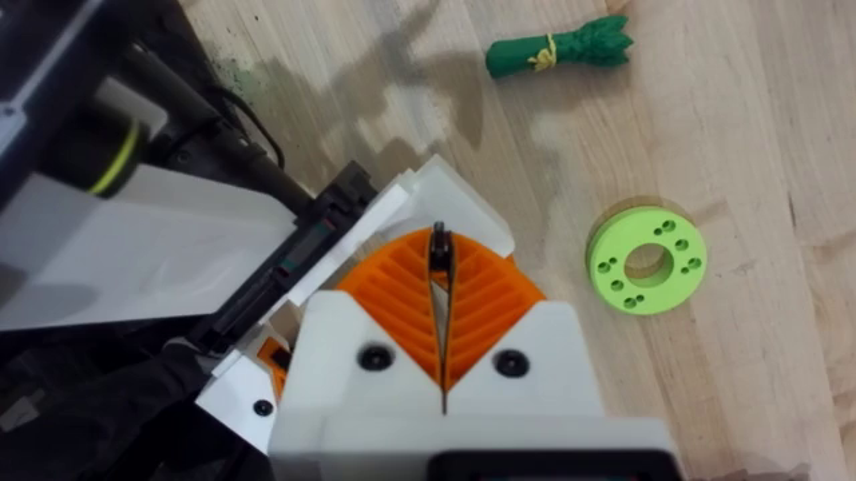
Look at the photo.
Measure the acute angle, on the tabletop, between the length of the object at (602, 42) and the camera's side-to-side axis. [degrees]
10
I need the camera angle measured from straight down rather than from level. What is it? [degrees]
19
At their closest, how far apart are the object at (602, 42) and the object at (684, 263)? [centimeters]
10.7
